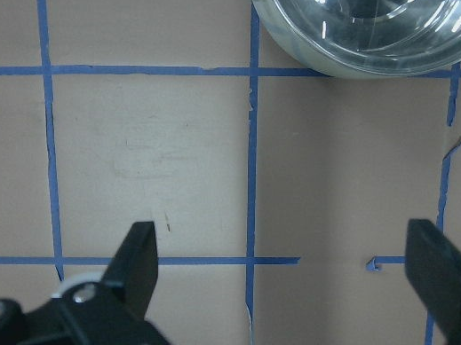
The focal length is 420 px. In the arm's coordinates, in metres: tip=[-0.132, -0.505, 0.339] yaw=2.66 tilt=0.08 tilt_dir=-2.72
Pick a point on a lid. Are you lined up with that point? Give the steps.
Lid: at (382, 14)
Where the gripper would land: (252, 123)
Error right in the image: about 0.135 m
Error up in the image: about 0.118 m
Image right, in the arm's axes = (cos(yaw), sin(yaw)) = (cos(2.66), sin(2.66)) = (-0.886, 0.463)
Image up, in the arm's axes = (-sin(yaw), cos(yaw)) = (-0.463, -0.886)
Move = error right * image right + error up * image up = 0.135 * (-0.886, 0.463) + 0.118 * (-0.463, -0.886) = (-0.174, -0.042) m
Goal = tip + move = (-0.132, -0.505) + (-0.174, -0.042) = (-0.306, -0.547) m
Distance to move = sqrt((-0.174)^2 + (-0.042)^2) = 0.179 m
Lined up (within 0.02 m)? 0.179 >= 0.02, so no
